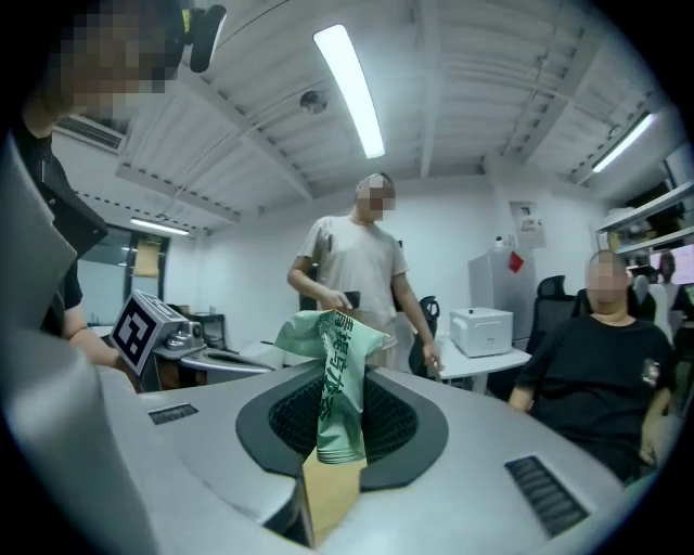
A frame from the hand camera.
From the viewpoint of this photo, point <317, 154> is 2.3m away.
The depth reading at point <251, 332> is 3.2m.
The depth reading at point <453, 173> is 2.5m.
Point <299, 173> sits 2.7m from the camera.
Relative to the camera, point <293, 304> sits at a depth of 3.0m.
